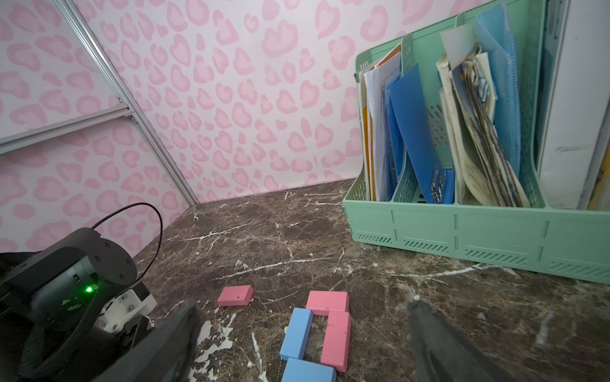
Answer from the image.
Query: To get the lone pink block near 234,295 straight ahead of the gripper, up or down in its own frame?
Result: Down
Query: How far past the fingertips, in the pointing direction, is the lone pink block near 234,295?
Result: ~205 millimetres
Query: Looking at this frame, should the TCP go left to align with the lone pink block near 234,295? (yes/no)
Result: Yes
